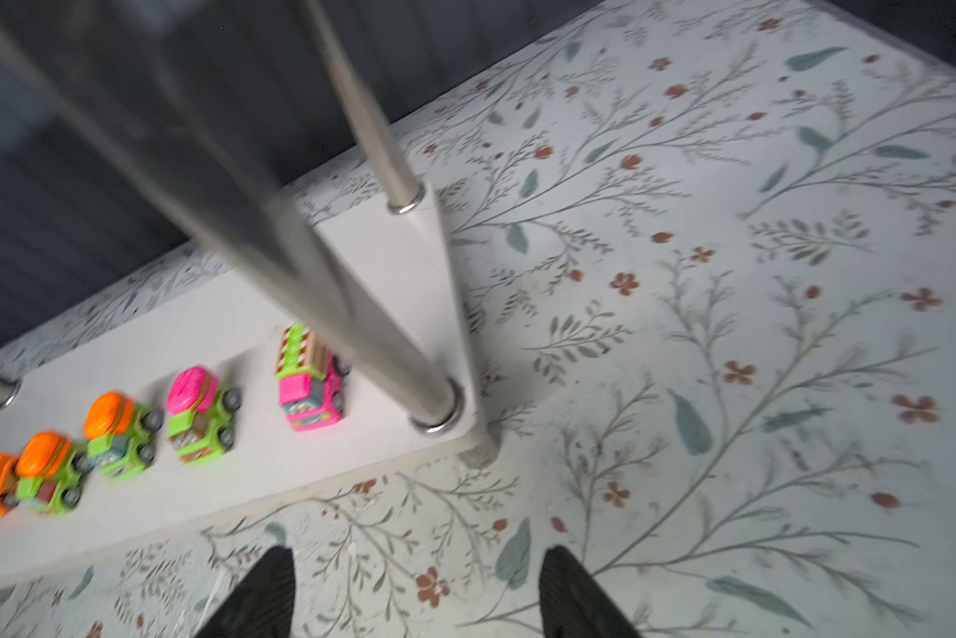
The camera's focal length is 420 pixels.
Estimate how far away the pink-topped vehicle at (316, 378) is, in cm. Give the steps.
Physical size ≈ 3.6 cm
Endpoints: (275, 375), (343, 381)
Size in pixels = √((343 - 275)² + (381 - 375)²) = 68 px
Depth = focal length · physical size / size in pixels = 420 · 3.6 / 68 = 22.2 cm
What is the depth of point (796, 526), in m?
0.181
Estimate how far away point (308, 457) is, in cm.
22.8
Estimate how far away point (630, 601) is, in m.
0.193
